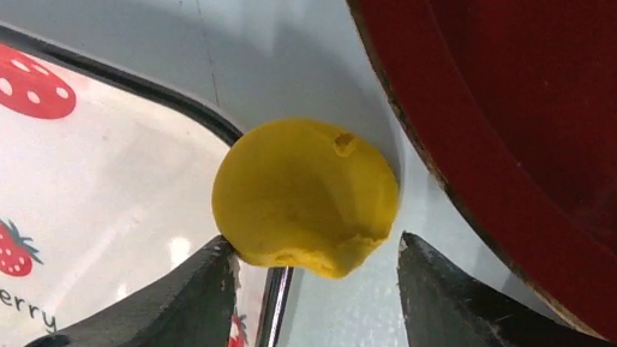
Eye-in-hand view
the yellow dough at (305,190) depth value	14.1 centimetres
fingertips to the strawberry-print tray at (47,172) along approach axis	6.0 centimetres
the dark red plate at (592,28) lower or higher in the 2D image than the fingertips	higher
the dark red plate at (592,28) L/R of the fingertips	right
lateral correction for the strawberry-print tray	left
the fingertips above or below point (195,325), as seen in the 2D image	above
